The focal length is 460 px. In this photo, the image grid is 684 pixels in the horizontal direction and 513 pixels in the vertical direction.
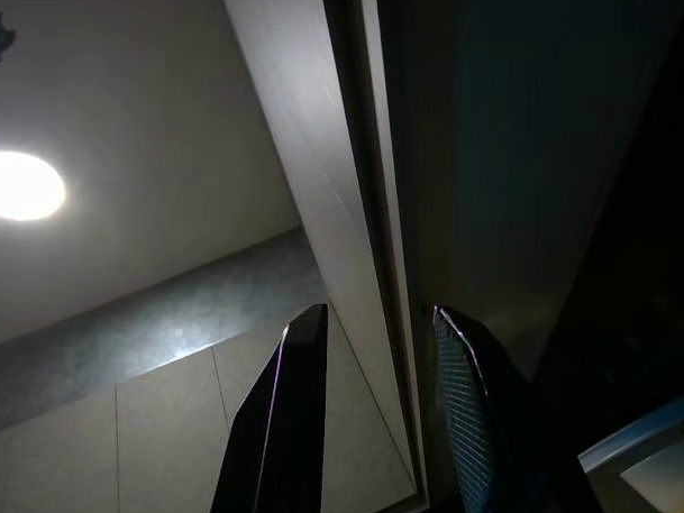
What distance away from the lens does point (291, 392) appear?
0.245 feet

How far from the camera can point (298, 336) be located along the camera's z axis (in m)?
0.088

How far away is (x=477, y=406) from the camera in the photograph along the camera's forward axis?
0.076 m

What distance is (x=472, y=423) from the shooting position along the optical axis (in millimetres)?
79

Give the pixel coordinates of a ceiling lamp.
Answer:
(19,184)

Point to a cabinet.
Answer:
[312, 156]

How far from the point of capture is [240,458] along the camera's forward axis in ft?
0.220

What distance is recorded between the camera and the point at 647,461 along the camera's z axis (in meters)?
0.482
